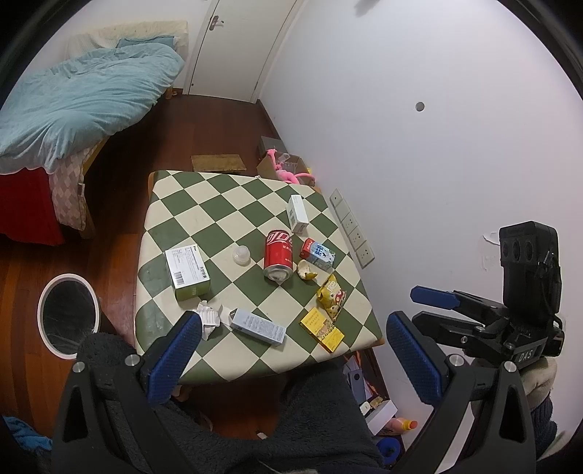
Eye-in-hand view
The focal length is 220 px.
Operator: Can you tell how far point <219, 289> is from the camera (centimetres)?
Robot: Estimated at 44.1 cm.
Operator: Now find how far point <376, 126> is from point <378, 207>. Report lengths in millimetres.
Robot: It's about 384 mm.
